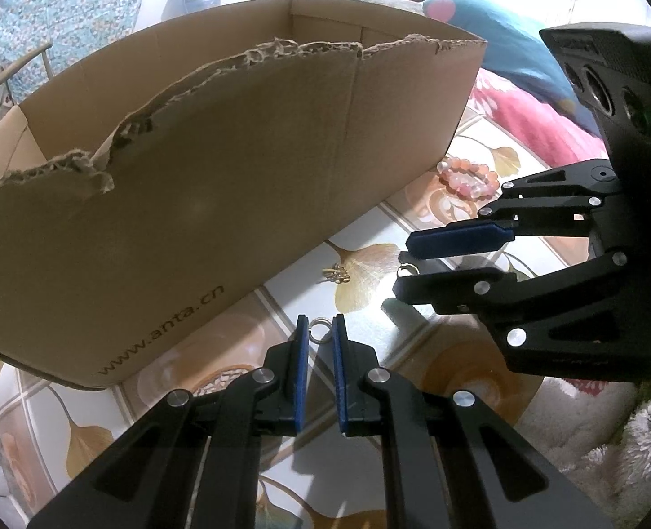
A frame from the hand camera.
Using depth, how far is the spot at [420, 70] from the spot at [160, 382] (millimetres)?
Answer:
about 194 millimetres
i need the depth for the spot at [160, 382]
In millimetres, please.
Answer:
about 110 millimetres
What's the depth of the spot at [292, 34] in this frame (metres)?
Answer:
about 0.231 metres
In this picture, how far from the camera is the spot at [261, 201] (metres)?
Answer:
about 0.094 metres
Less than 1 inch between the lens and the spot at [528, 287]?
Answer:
no
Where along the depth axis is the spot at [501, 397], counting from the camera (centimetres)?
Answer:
about 11.4 centimetres
